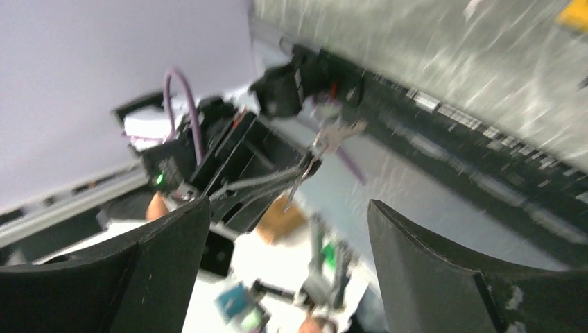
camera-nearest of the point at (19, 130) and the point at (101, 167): the point at (19, 130)
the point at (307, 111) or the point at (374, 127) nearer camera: the point at (374, 127)
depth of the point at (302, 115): 718mm
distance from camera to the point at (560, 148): 301mm
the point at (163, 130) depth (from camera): 450mm
